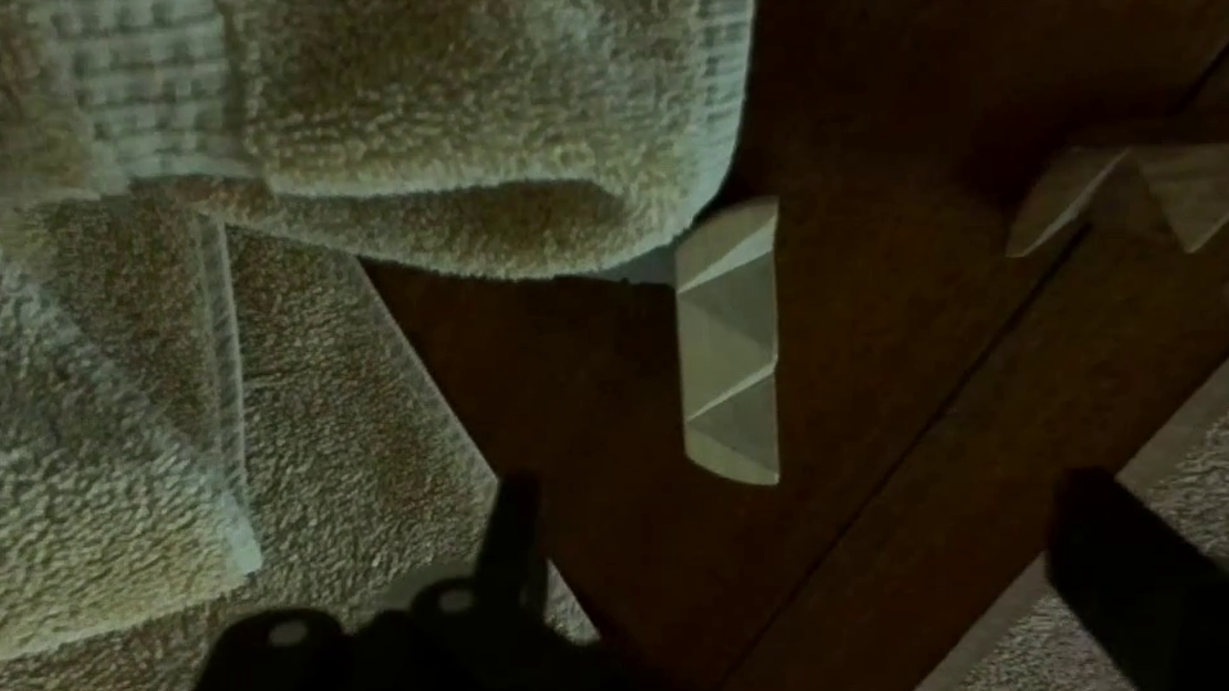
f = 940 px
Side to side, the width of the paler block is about 2.3 centimeters.
